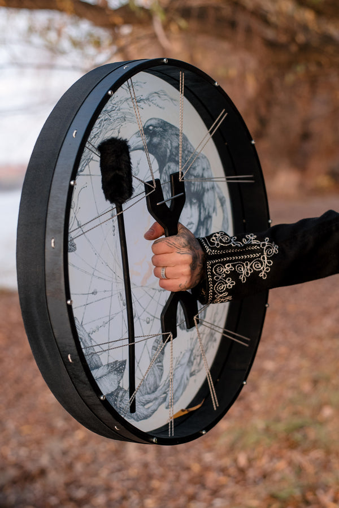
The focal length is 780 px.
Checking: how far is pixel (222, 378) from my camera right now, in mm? roughly 1292 millimetres
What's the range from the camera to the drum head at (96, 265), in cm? roughly 105.5 centimetres
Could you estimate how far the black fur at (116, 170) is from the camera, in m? roughly 1.062 metres
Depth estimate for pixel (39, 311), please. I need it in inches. roughly 38.5 inches
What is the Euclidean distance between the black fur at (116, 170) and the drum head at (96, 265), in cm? roughly 13.2 centimetres
